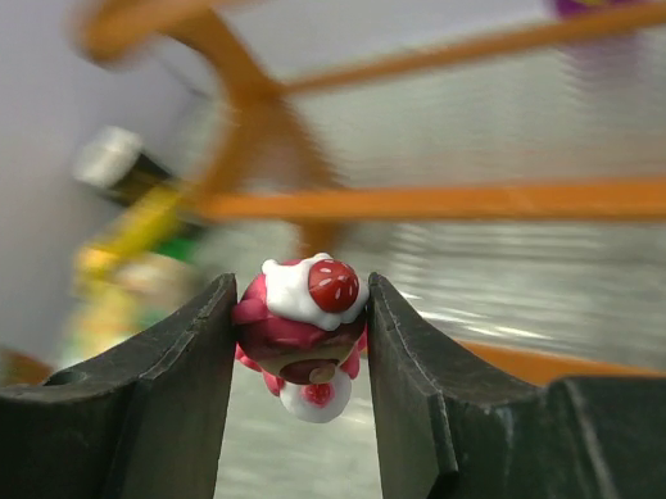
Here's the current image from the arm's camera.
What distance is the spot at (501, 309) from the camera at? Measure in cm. 39.9 cm.
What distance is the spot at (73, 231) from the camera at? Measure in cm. 75.2 cm.
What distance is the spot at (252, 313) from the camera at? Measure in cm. 12.6 cm.
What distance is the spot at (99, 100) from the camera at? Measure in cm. 77.1 cm.
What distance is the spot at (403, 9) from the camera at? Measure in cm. 61.9 cm.
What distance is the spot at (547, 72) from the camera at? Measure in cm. 50.0 cm.
